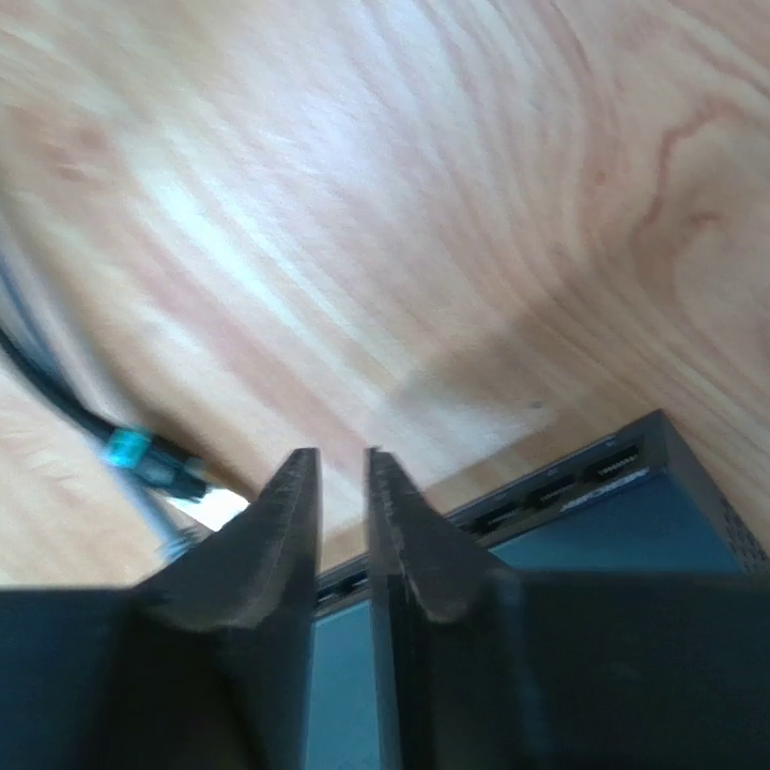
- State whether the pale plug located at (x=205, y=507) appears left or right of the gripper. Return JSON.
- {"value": "left"}
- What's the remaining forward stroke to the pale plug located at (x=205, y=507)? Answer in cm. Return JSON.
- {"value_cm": 2.0}
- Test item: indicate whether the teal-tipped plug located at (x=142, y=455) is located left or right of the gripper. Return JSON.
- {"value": "left"}
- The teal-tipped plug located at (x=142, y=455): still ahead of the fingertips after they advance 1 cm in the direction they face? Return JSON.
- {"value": true}
